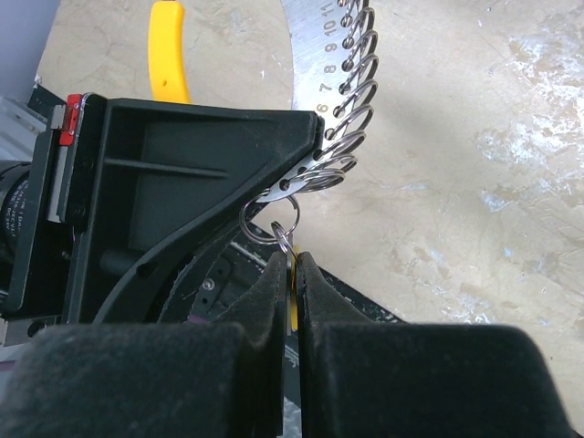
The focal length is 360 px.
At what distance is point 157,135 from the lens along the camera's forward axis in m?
0.14

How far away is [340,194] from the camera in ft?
1.20

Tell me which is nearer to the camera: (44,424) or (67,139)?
(44,424)

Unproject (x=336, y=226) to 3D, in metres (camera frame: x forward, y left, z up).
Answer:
(0.369, -0.039, -0.003)

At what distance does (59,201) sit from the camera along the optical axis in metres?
0.13

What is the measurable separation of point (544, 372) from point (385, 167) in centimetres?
33.1

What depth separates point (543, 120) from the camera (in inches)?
12.16

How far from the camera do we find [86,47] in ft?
1.43

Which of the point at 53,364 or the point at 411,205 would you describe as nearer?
the point at 53,364

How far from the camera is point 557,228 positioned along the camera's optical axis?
12.33 inches

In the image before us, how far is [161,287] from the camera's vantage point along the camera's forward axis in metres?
0.15

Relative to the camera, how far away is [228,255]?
40.4cm

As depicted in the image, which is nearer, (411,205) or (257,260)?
(411,205)

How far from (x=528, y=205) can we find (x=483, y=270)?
70mm

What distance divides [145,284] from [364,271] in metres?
0.26

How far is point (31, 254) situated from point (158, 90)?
0.270ft

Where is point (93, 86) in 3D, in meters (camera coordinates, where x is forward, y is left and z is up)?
(0.439, 0.253, 0.170)

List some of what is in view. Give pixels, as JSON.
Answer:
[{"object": "keyring", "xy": [342, 109]}, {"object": "small split ring", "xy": [266, 223]}]
